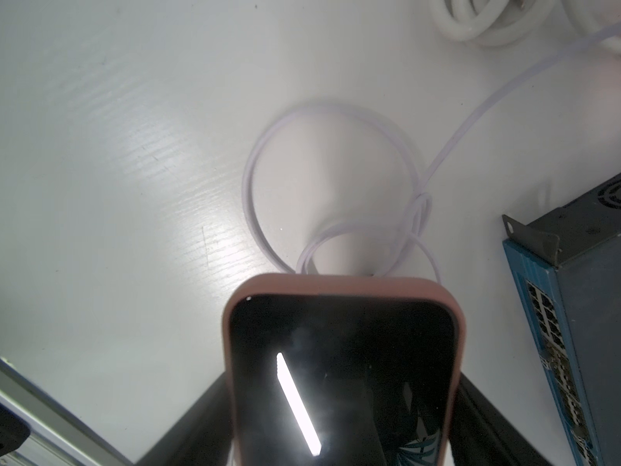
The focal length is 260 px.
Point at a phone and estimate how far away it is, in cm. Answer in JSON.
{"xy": [344, 350], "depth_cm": 7.9}
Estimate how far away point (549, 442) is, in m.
0.305
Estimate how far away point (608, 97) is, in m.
0.167
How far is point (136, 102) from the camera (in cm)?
14.2
